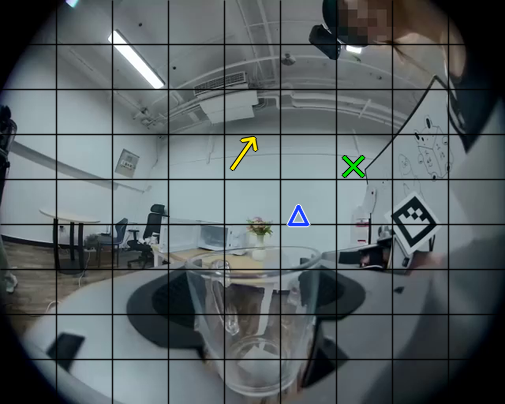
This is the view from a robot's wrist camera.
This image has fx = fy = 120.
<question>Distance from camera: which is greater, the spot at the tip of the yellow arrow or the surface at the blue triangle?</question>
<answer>the spot at the tip of the yellow arrow</answer>
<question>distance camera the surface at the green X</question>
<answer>~1.49 m</answer>
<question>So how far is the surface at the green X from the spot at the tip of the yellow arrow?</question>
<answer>~1.76 m</answer>
